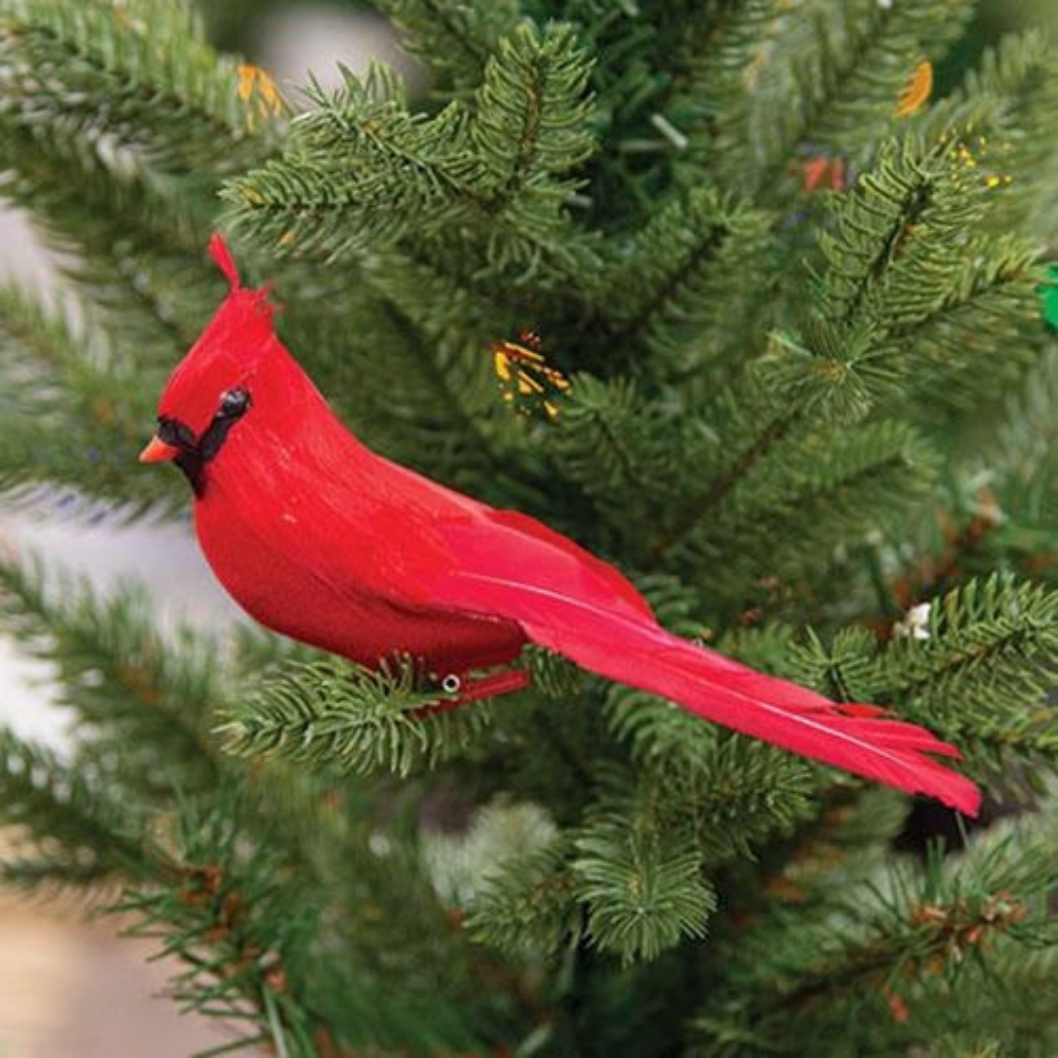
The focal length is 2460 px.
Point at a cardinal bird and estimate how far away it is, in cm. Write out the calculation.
Pixel: (451, 566)
Opposite edges: (159, 420), (972, 813)
Size in the image = √((972 − 159)² + (813 − 420)²) = 903 px
True size ≈ 18.2 cm
Distance from the camera = focal length × true size / size in the image = 2460 × 18.2 / 903 = 49.6 cm
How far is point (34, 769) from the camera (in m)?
0.641
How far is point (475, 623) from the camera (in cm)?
49.6
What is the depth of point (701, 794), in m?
0.522
